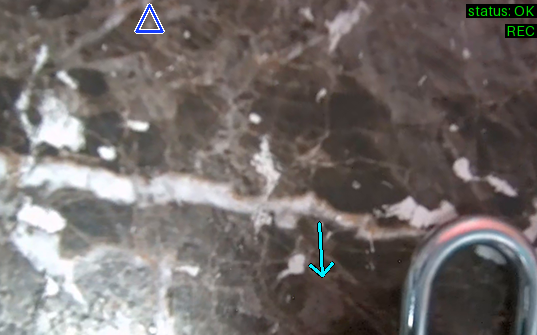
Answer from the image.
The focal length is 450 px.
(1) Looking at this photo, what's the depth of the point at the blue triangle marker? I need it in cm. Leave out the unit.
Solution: 9.7
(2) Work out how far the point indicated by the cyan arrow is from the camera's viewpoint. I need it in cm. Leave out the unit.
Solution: 9.4
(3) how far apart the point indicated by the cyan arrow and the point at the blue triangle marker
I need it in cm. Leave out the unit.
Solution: 6.0
